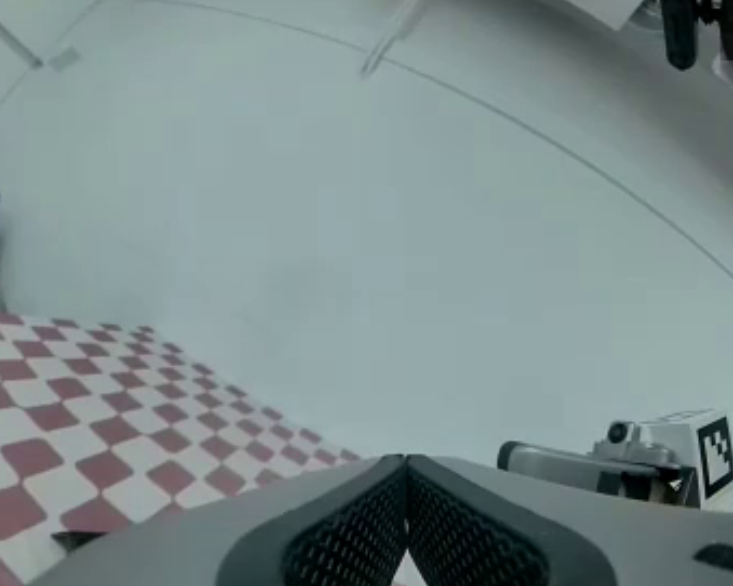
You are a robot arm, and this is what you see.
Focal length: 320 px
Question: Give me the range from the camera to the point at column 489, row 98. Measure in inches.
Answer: Its depth is about 46.2in.

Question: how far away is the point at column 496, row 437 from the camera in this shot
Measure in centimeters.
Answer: That's 105.5cm.

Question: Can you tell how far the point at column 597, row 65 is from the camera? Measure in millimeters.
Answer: Maybe 1175mm.

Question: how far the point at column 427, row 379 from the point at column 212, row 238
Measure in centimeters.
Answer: I get 91.3cm.

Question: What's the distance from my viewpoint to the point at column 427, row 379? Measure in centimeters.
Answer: 107.7cm.

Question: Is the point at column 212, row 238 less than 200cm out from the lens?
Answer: Yes.

